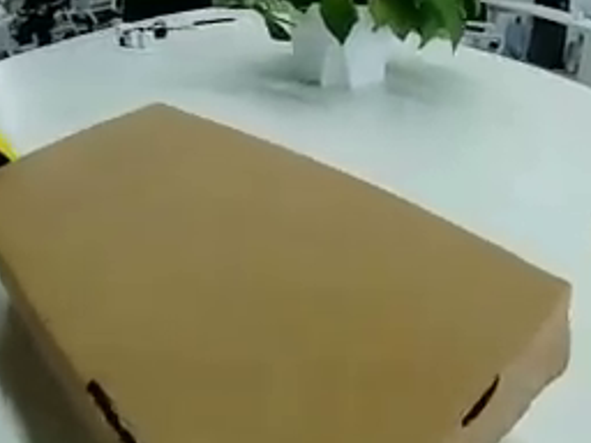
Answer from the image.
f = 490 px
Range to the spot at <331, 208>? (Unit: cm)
roughly 20.0 centimetres
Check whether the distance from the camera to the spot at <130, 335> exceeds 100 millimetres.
yes
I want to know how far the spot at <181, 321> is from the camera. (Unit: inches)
roughly 5.8 inches
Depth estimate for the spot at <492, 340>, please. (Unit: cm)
roughly 13.5 centimetres
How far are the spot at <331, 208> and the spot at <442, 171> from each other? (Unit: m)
roughly 0.290 metres
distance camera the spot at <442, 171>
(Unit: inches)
roughly 18.0 inches
